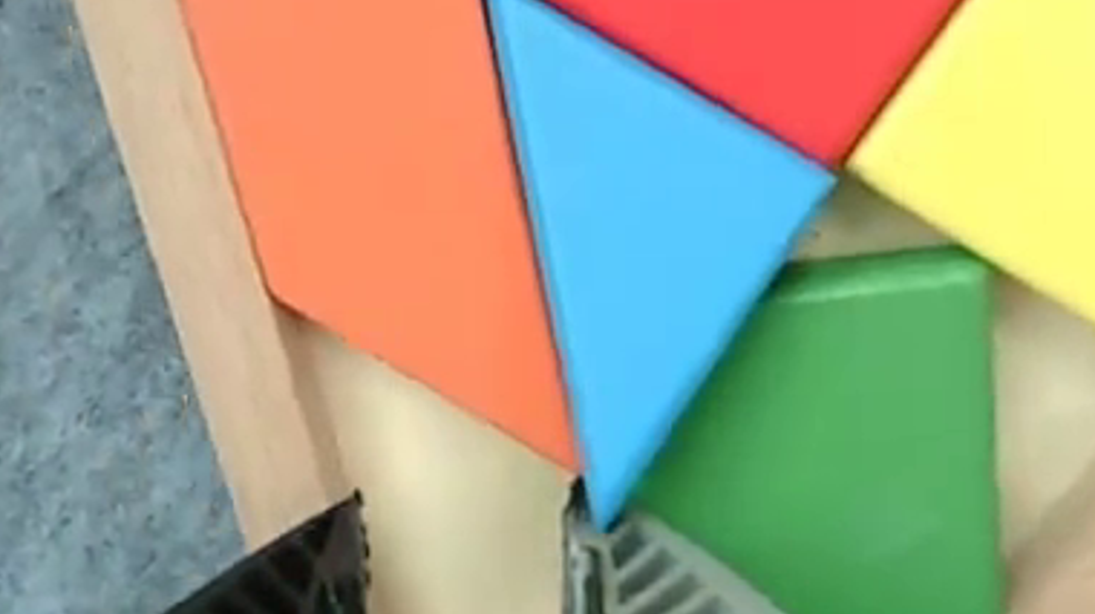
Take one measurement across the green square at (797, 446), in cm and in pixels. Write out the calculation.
True size ≈ 2.9 cm
Endpoints: (661, 453), (992, 437)
Size in pixels = √((992 − 661)² + (453 − 437)²) = 331 px
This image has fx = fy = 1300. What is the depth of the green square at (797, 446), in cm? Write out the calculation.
Depth = focal length × true size ÷ size in pixels = 1300 × 2.9 ÷ 331 = 11.4 cm
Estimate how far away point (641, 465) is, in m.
0.114
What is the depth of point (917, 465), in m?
0.117
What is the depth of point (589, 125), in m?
0.109
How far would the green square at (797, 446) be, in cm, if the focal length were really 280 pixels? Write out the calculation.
Depth = focal length × true size ÷ size in pixels = 280 × 2.9 ÷ 331 = 2.5 cm
